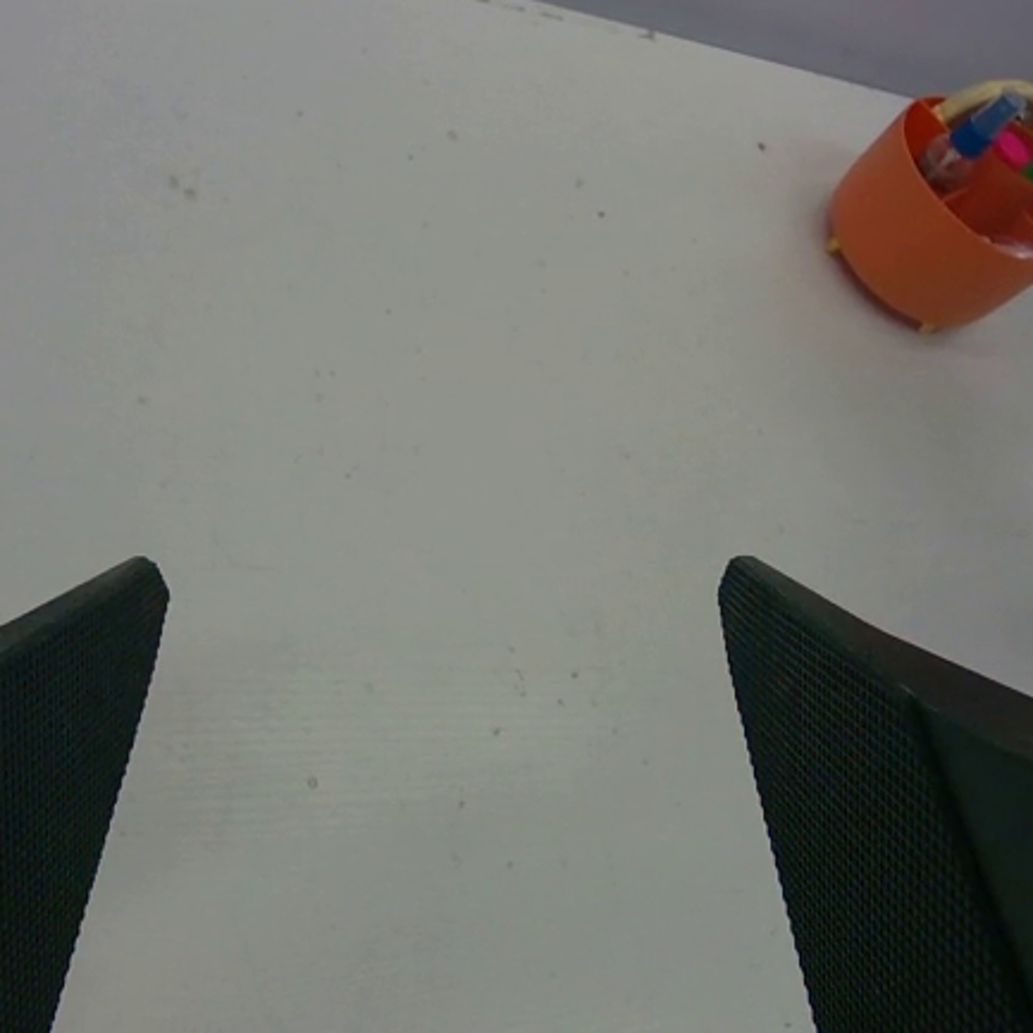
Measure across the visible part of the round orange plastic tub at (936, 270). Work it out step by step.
True size ≈ 14.0 cm
Opposite edges: (874, 145), (1021, 292)
Size in the image = sqrt((1021 - 874)^2 + (292 - 145)^2) = 208 px
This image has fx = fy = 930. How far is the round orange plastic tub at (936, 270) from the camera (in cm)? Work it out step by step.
Distance from the camera = focal length * true size / size in the image = 930 * 14.0 / 208 = 62.6 cm
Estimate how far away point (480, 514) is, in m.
0.468
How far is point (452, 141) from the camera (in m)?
0.589
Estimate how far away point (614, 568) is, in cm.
48.2
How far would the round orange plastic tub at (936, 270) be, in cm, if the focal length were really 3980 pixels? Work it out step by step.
Distance from the camera = focal length * true size / size in the image = 3980 * 14.0 / 208 = 267.9 cm
